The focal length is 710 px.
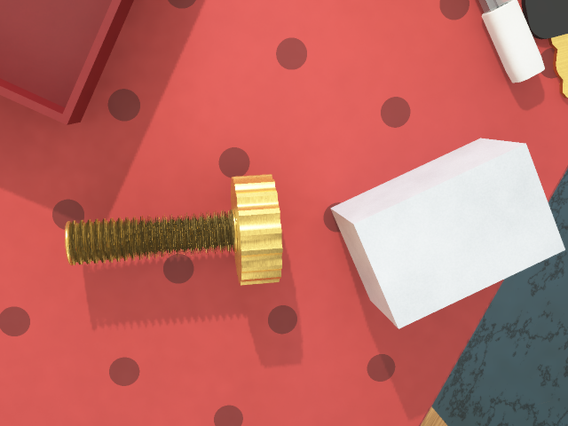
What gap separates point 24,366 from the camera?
0.330 metres

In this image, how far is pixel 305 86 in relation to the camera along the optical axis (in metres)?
0.330

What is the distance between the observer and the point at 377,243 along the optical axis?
30.0 cm

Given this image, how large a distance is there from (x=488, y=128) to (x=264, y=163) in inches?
4.34

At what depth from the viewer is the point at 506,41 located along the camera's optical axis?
328mm

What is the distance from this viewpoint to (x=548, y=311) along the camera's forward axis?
3.014 ft

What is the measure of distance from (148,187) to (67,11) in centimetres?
8.5

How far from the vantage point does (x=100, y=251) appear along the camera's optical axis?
29.7 cm

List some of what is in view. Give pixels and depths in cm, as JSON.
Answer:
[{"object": "block", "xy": [448, 228], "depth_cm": 30.3}, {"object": "plug", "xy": [512, 39], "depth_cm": 32.8}, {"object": "bolt", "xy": [234, 230], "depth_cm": 30.2}, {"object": "key", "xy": [556, 30], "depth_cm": 34.0}]

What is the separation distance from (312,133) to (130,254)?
102 mm

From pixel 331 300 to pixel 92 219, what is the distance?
0.396 feet

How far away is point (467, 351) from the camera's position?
1.046 m

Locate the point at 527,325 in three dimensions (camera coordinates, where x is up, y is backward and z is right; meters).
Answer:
(-0.147, -0.945, 0.319)

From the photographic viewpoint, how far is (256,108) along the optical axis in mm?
328

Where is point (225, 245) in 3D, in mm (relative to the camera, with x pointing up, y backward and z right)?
(-14, -306, -25)
